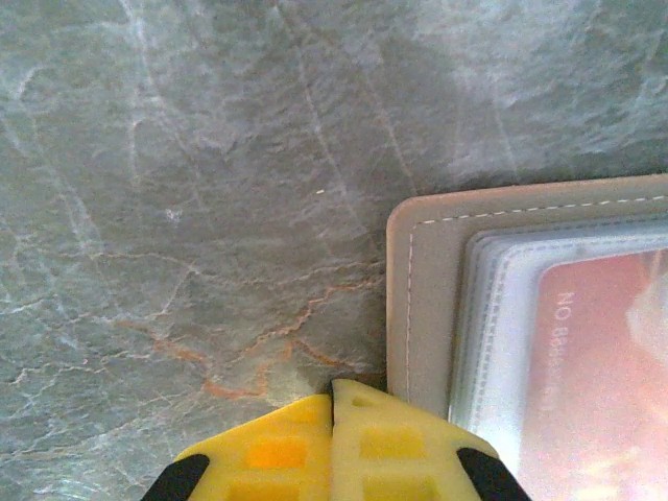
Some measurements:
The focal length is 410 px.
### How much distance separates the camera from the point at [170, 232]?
About 73 millimeters

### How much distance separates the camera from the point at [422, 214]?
About 72 millimeters

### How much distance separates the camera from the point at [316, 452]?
About 65 millimeters

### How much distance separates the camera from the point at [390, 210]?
About 73 millimeters

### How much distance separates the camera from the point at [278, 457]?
About 73 millimeters

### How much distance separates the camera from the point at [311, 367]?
About 88 millimeters

